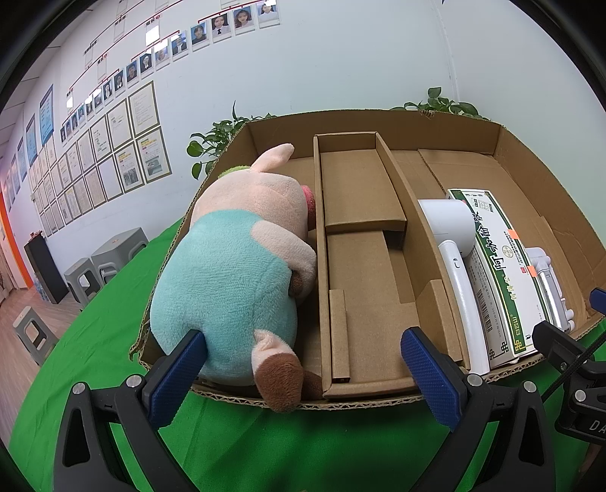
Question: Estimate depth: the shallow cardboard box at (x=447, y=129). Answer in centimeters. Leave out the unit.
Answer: 28.2

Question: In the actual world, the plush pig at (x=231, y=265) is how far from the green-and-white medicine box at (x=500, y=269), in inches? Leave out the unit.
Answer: 7.7

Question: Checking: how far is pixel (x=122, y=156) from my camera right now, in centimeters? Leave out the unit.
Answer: 114.9

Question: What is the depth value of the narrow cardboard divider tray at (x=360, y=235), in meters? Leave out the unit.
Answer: 0.186

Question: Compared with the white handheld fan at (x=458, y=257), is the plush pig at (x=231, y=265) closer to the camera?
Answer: yes

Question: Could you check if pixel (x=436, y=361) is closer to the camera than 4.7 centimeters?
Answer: no

